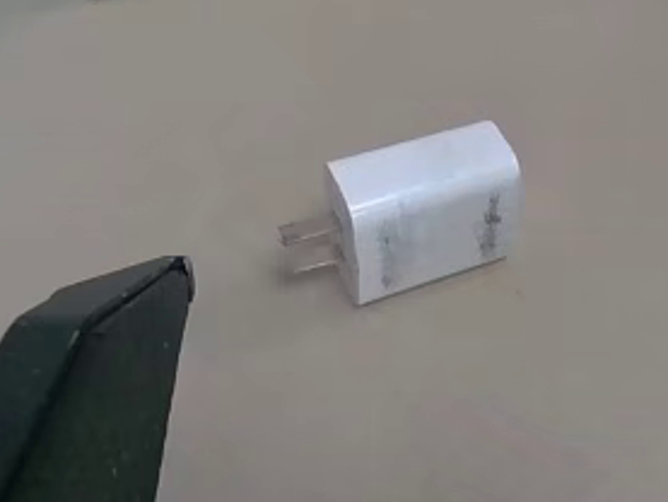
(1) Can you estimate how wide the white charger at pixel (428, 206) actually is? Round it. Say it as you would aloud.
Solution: four centimetres
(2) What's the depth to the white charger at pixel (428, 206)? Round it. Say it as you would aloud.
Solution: twenty-four centimetres
